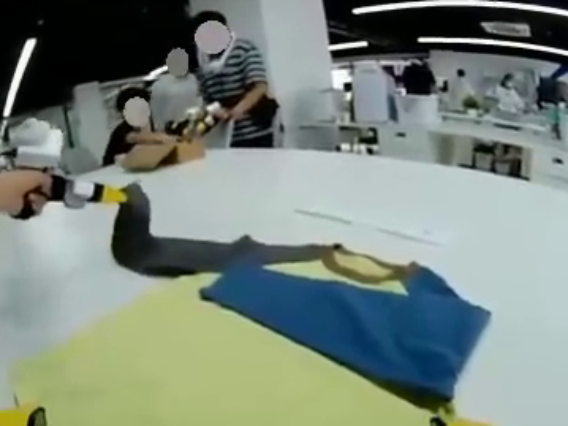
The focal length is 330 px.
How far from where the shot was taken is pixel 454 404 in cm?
20.1

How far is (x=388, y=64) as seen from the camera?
5275mm

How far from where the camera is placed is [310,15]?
3259mm

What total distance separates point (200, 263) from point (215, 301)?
109mm

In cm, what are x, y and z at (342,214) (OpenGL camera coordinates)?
(10.8, -0.2, -61.4)

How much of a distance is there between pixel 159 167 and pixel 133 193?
3.143 feet

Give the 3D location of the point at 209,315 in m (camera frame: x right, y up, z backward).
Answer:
(-0.077, -0.108, -0.334)

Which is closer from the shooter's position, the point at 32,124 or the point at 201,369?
the point at 201,369

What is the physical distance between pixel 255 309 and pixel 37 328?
285mm

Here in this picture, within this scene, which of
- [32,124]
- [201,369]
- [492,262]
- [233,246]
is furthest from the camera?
[233,246]

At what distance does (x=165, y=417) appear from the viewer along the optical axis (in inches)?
8.28

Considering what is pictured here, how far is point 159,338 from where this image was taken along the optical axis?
30.3cm

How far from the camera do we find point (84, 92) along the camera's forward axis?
14.521 ft

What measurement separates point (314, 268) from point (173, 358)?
211 millimetres

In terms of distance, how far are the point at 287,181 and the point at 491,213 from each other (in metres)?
0.50

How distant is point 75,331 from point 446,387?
386 mm

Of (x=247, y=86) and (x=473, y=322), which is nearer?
(x=473, y=322)

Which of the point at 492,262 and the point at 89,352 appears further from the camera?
the point at 492,262

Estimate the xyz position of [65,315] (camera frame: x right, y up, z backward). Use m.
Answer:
(-0.277, -0.126, -0.347)

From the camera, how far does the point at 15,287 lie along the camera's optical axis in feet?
1.42

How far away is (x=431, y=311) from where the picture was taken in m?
0.31

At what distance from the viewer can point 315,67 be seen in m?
3.31

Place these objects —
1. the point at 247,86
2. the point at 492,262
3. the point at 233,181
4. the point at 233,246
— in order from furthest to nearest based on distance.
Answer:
the point at 247,86
the point at 233,181
the point at 233,246
the point at 492,262
